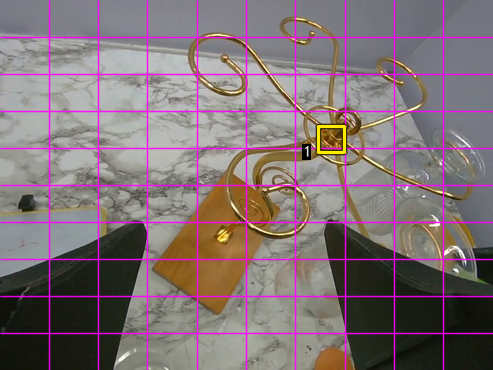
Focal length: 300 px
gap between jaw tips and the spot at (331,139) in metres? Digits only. 0.128
